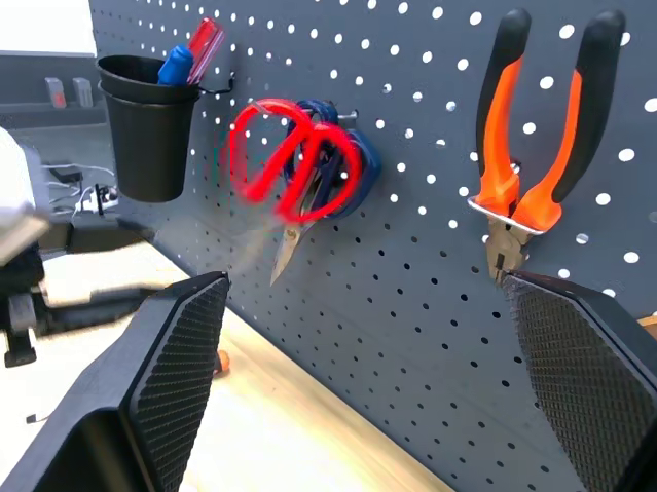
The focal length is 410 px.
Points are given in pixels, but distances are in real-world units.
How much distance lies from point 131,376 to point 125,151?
33.6 centimetres

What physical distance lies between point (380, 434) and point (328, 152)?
271 mm

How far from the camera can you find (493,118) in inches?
7.71

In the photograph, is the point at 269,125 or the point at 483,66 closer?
the point at 483,66

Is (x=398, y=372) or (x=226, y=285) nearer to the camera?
(x=226, y=285)

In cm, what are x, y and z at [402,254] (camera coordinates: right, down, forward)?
(5.4, 0.6, 29.9)

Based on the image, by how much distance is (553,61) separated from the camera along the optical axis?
0.655 ft

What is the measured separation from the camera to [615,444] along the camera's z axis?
0.216 ft

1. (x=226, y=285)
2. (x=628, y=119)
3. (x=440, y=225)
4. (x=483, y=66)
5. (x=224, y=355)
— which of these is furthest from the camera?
(x=224, y=355)

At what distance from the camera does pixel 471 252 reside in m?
0.262

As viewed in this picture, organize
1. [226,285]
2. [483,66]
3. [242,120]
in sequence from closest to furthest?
[226,285], [483,66], [242,120]

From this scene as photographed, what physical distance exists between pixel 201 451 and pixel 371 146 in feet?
0.954

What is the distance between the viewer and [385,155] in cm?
28.1

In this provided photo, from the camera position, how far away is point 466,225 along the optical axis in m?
0.258

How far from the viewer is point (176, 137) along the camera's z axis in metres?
0.351

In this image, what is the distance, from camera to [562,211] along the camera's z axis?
0.219 meters

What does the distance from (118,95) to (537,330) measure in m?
0.339

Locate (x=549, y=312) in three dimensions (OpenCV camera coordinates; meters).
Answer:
(0.046, 0.014, 0.085)

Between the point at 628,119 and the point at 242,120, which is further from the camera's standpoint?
the point at 242,120

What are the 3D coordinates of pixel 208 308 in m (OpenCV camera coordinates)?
(-0.027, 0.014, 0.090)

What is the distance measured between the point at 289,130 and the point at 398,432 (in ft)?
0.937

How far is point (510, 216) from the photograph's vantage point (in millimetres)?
218

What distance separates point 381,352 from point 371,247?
0.327ft
